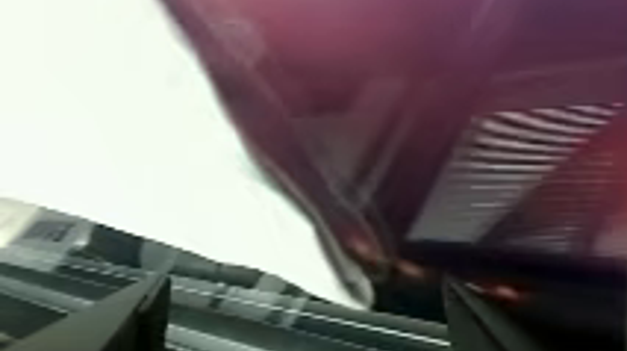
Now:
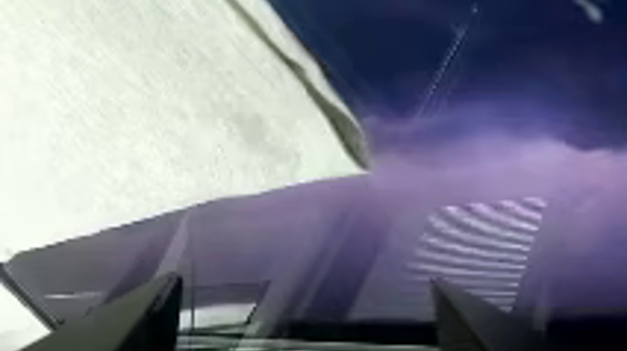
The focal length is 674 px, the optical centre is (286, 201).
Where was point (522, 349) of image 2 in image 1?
on the gripper
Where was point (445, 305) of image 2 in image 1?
on the gripper
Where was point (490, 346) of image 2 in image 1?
on the gripper
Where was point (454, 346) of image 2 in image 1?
on the gripper
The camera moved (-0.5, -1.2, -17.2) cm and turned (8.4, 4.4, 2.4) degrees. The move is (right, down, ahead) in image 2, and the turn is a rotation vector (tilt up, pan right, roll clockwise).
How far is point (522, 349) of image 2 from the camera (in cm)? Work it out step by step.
In image 1: it moves with the camera, so can't triangulate
Estimated depth ≈ 12.2 cm
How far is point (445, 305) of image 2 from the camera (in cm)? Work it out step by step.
In image 1: it moves with the camera, so can't triangulate
Estimated depth ≈ 15.3 cm
